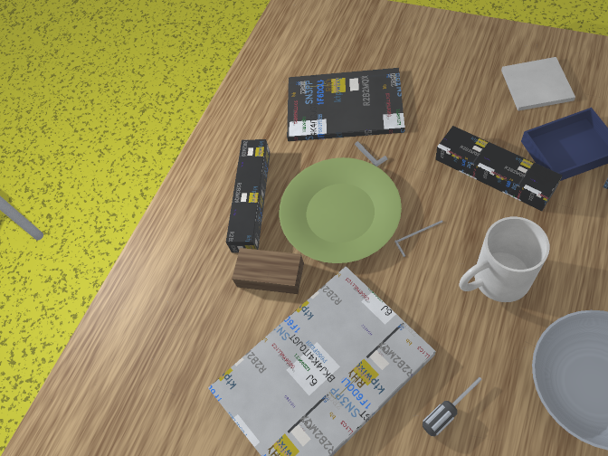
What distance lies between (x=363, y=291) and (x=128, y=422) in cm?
35.5

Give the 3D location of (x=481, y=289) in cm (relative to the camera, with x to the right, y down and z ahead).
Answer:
(24.2, 8.5, 75.8)

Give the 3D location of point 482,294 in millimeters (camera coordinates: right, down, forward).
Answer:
(244, 91, 760)

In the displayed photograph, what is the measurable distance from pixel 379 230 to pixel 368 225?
0.021 meters

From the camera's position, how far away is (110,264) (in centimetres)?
163.3

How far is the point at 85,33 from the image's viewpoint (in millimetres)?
2139

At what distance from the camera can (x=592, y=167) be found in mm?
824

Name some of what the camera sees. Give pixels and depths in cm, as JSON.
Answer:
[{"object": "block", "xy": [268, 270], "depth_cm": 78.7}, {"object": "hex key", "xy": [370, 156], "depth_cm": 88.6}, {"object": "box", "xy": [498, 167], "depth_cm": 81.1}, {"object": "tile", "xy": [537, 83], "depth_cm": 90.8}]

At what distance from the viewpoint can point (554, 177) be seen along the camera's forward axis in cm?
79.1

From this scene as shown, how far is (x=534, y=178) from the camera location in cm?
79.4

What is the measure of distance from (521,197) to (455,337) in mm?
235

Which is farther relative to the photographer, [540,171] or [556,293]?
[540,171]

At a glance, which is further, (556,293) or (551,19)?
(551,19)

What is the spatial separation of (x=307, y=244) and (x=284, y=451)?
0.935 feet

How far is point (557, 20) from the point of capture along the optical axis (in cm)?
185.4

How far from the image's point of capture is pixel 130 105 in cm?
192.8

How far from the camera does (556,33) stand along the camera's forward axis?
38.05 inches
